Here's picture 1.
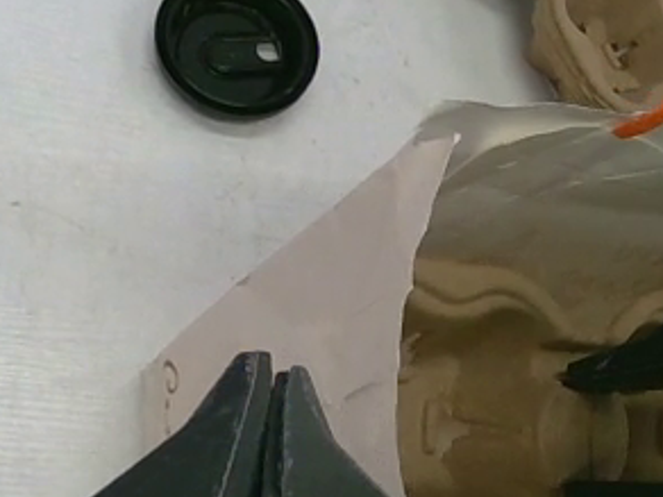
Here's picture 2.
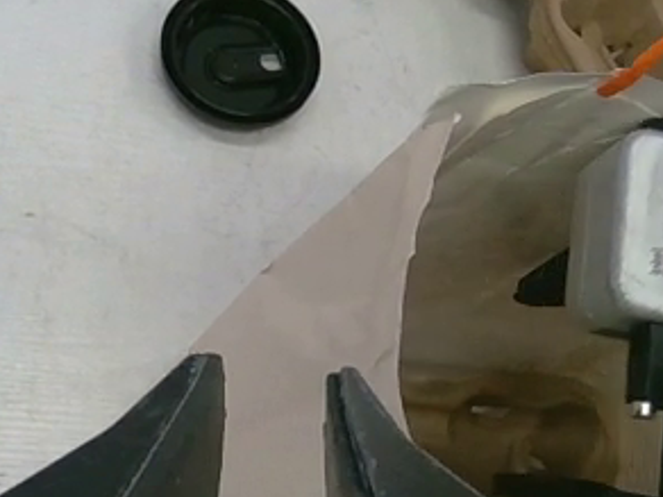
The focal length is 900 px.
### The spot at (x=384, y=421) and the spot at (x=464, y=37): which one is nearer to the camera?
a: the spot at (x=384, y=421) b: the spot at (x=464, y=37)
a: the spot at (x=384, y=421)

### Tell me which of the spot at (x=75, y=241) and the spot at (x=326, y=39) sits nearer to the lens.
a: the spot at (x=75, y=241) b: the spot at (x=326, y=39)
a: the spot at (x=75, y=241)

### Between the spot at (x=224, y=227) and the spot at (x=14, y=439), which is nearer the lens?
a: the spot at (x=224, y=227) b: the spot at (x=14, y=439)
b: the spot at (x=14, y=439)

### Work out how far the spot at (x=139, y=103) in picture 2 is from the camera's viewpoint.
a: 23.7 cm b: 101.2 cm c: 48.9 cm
c: 48.9 cm

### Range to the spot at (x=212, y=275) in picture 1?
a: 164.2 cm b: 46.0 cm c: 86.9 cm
b: 46.0 cm

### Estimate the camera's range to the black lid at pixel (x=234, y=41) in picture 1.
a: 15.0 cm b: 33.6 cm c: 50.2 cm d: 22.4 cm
c: 50.2 cm

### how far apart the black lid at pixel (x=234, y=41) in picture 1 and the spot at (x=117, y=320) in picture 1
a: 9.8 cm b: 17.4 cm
b: 17.4 cm

